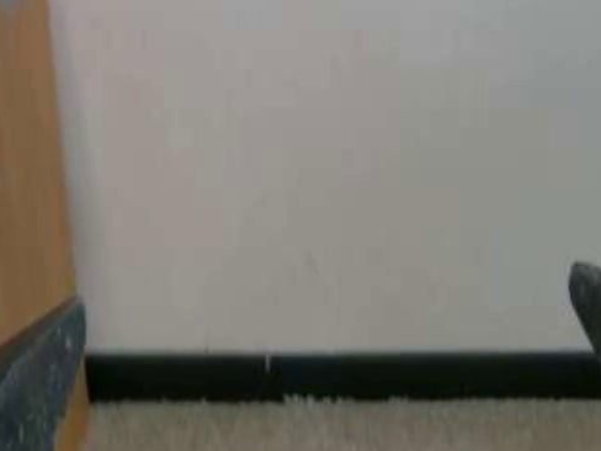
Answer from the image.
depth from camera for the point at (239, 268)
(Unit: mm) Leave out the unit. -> 716
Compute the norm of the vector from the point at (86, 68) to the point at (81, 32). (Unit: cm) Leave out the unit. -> 2.8
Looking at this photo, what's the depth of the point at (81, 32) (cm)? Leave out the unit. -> 62.6
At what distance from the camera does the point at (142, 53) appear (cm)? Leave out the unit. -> 63.7
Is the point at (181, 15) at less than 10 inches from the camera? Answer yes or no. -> No.
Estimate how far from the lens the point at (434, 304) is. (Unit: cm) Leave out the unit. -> 74.5
